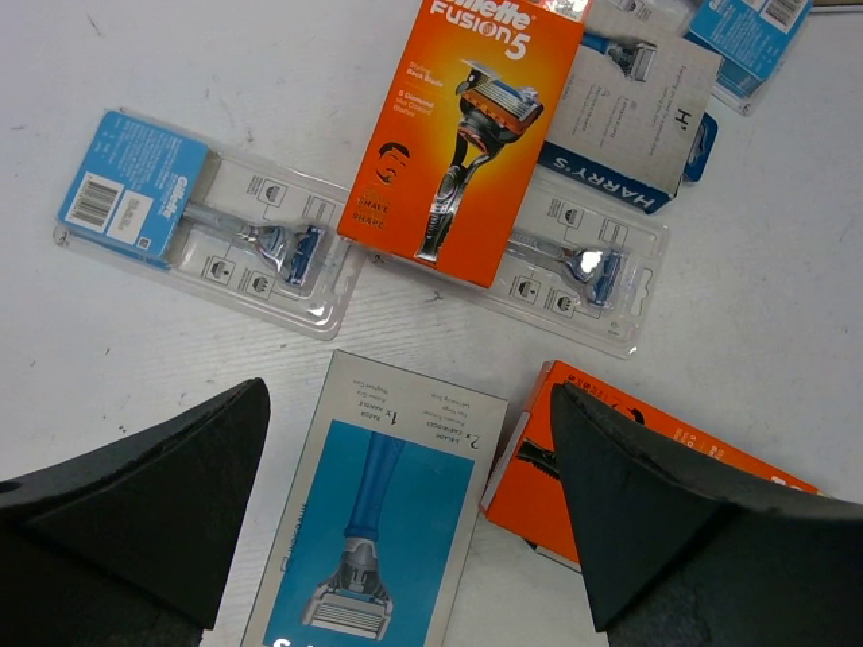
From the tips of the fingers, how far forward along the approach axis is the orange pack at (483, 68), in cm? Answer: 24.6 centimetres
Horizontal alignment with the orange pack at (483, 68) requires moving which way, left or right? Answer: right
